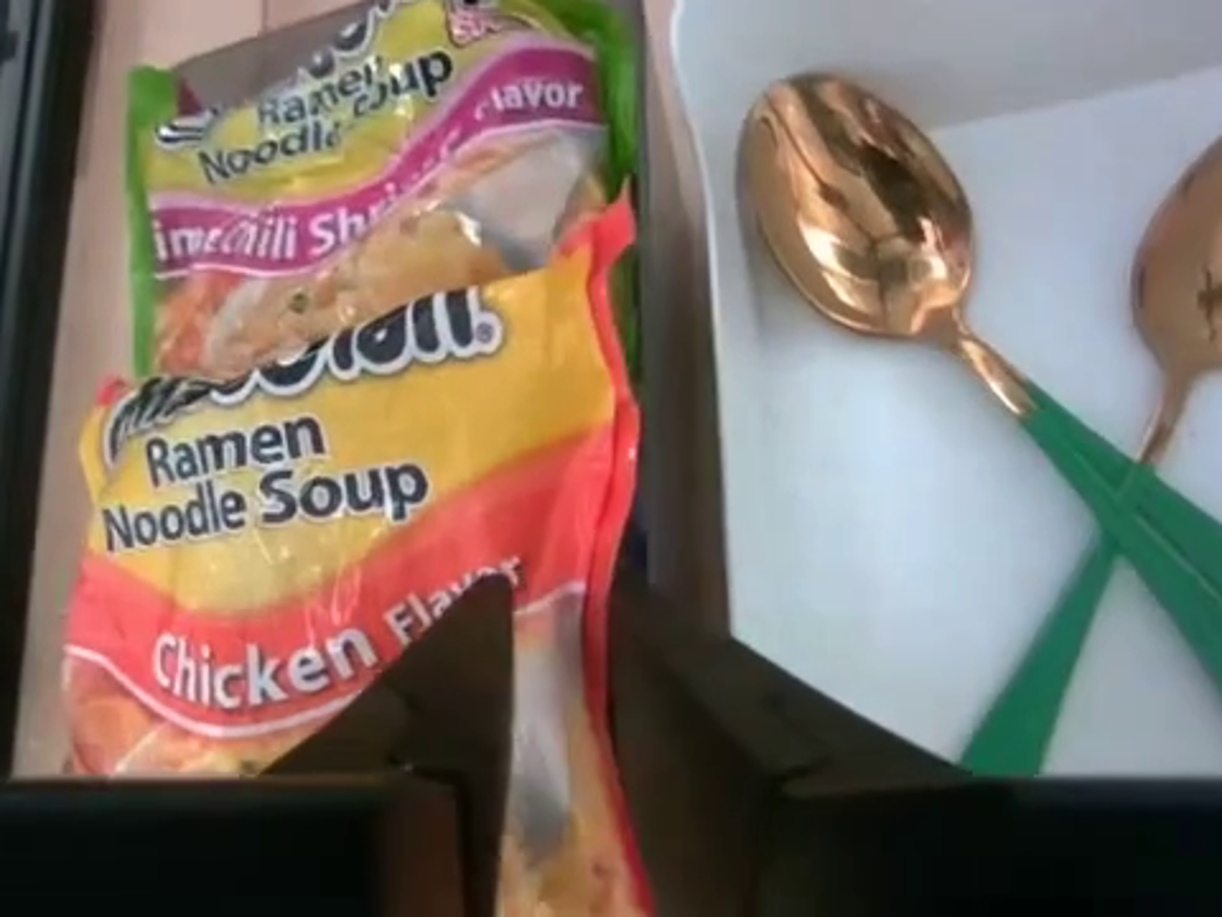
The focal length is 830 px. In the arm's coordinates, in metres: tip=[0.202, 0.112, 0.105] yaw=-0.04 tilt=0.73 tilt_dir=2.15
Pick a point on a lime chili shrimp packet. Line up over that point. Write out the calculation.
Lime chili shrimp packet: pixel (357, 154)
Spot straight below the gripper: (735, 631)
Gap right in the image ≈ -0.052 m
Gap up in the image ≈ 0.094 m
Image right, in the arm's axes = (cos(yaw), sin(yaw)) = (cos(-0.04), sin(-0.04)) = (0.999, -0.040)
Image up, in the arm's axes = (-sin(yaw), cos(yaw)) = (0.040, 0.999)
Move = gap right × image right + gap up × image up = -0.052 × (0.999, -0.040) + 0.094 × (0.040, 0.999) = (-0.048, 0.096) m
New position = tip + move = (0.202, 0.112) + (-0.048, 0.096) = (0.154, 0.208) m
Length of the move = √((-0.048)² + 0.096²) = 0.107 m
Already lined up (within 0.02 m)? 0.107 ≥ 0.02, so no
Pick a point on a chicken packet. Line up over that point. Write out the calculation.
Chicken packet: pixel (306, 510)
Spot straight below the gripper: (735, 631)
Gap right in the image ≈ -0.050 m
Gap up in the image ≈ 0.018 m
Image right, in the arm's axes = (cos(yaw), sin(yaw)) = (cos(-0.04), sin(-0.04)) = (0.999, -0.040)
Image up, in the arm's axes = (-sin(yaw), cos(yaw)) = (0.040, 0.999)
Move = gap right × image right + gap up × image up = -0.050 × (0.999, -0.040) + 0.018 × (0.040, 0.999) = (-0.049, 0.020) m
New position = tip + move = (0.202, 0.112) + (-0.049, 0.020) = (0.153, 0.132) m
Length of the move = √((-0.049)² + 0.020²) = 0.053 m
Already lined up (within 0.02 m)? 0.053 ≥ 0.02, so no
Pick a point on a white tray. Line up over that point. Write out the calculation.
White tray: pixel (866, 510)
Spot straight below the gripper: (735, 631)
Gap right in the image ≈ 0.033 m
Gap up in the image ≈ 0.027 m
Image right, in the arm's axes = (cos(yaw), sin(yaw)) = (cos(-0.04), sin(-0.04)) = (0.999, -0.040)
Image up, in the arm's axes = (-sin(yaw), cos(yaw)) = (0.040, 0.999)
Move = gap right × image right + gap up × image up = 0.033 × (0.999, -0.040) + 0.027 × (0.040, 0.999) = (0.034, 0.026) m
New position = tip + move = (0.202, 0.112) + (0.034, 0.026) = (0.236, 0.138) m
Length of the move = √(0.034² + 0.026²) = 0.043 m
Already lined up (within 0.02 m)? 0.043 ≥ 0.02, so no
